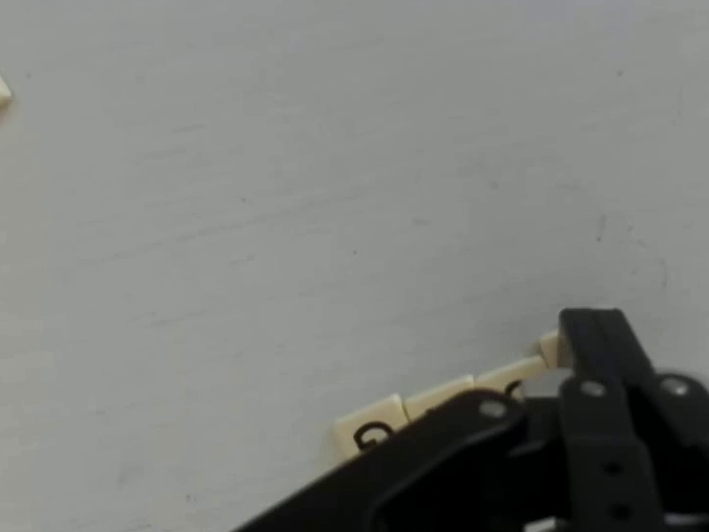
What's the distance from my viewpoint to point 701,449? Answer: about 0.097 metres
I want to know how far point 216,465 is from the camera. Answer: about 0.199 metres
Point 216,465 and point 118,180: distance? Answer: about 0.078 metres
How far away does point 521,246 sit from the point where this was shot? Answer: about 0.175 metres
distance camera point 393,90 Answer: about 0.175 metres
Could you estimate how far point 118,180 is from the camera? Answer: about 0.191 metres
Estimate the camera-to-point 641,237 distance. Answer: about 0.169 metres
